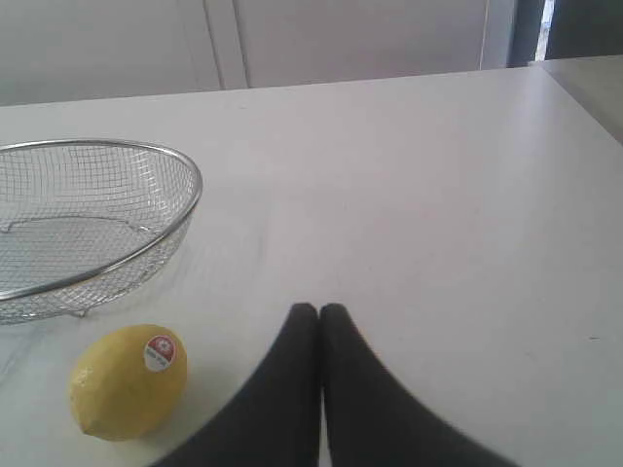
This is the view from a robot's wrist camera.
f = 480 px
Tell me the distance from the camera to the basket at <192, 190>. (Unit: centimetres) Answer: Approx. 37.0 centimeters
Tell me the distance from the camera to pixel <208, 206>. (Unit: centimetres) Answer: Approx. 45.7 centimeters
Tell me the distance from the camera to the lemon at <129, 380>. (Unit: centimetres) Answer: Approx. 24.7 centimeters
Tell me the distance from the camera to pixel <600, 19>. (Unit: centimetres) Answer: Approx. 80.3 centimeters
